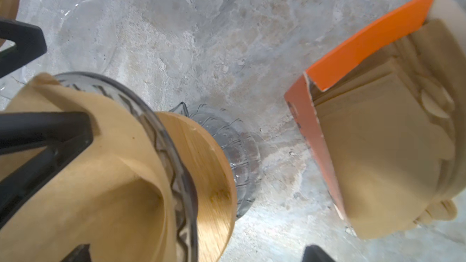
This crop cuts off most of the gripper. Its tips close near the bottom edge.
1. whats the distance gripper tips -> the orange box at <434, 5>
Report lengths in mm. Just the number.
132
